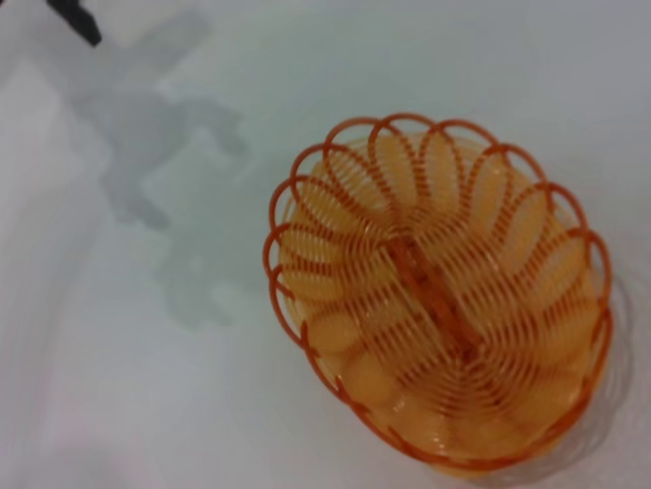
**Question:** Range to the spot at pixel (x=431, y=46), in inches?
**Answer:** Roughly 17.3 in.

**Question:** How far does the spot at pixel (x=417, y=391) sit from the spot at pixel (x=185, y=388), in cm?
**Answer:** About 13.3 cm.

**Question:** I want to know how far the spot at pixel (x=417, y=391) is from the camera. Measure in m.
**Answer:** Its depth is about 0.282 m.

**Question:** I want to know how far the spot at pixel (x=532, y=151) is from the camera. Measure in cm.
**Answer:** It's 36.9 cm away.

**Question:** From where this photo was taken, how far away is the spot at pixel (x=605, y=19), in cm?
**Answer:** Maybe 41.1 cm.

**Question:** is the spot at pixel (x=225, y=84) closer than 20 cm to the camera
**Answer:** No.

